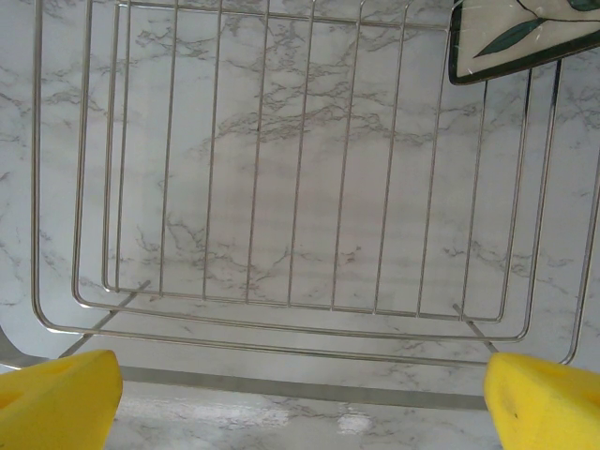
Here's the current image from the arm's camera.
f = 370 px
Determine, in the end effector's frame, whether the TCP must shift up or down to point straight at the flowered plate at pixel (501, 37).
up

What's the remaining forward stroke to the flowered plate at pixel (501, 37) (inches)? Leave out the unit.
6.6

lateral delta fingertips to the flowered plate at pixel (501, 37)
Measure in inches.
4.5 to the right

